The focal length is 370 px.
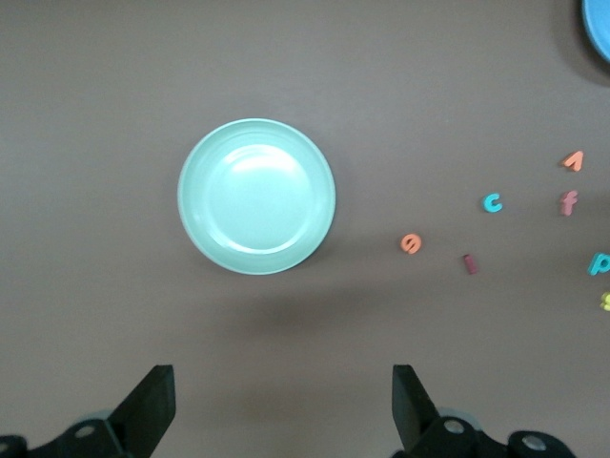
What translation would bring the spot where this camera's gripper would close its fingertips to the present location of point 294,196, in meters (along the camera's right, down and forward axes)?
(-0.007, -0.111, 0.324)

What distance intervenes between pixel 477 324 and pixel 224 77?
482 millimetres

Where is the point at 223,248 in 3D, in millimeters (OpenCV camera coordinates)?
(-111, 20, 488)

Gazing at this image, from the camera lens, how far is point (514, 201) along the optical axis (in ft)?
1.639

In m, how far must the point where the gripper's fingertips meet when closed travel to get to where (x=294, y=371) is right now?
0.388

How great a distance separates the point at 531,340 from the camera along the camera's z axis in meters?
0.529

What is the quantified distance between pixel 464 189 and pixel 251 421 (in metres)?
0.447

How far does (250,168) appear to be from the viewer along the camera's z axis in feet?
1.581

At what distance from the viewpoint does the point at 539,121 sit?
485mm

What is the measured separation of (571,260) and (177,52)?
59.8cm

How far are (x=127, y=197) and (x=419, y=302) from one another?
1.391 feet

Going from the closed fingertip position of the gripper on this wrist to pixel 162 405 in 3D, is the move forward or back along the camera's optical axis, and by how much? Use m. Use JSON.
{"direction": "back", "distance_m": 0.027}

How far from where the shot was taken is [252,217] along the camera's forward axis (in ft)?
1.609

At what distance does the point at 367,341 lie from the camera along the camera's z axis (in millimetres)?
524

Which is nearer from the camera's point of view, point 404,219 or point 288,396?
point 404,219

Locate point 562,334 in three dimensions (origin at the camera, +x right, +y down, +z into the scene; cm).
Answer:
(36.8, 14.6, 52.8)

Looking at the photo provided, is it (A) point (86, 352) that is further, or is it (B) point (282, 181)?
(A) point (86, 352)

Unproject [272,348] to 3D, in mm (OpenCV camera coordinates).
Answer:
(-51, 163, 522)

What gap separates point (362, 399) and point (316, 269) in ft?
0.674

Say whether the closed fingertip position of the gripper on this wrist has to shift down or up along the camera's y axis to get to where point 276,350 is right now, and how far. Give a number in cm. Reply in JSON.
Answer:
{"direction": "down", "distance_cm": 10.4}

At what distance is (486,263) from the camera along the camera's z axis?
511 millimetres

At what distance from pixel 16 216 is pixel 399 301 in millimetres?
532

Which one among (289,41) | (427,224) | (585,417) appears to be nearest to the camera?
(289,41)

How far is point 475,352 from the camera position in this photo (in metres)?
0.529

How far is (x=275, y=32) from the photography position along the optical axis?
1.520 feet

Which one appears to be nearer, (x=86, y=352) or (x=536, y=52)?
(x=536, y=52)

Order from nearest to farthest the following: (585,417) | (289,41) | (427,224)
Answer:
(289,41), (427,224), (585,417)
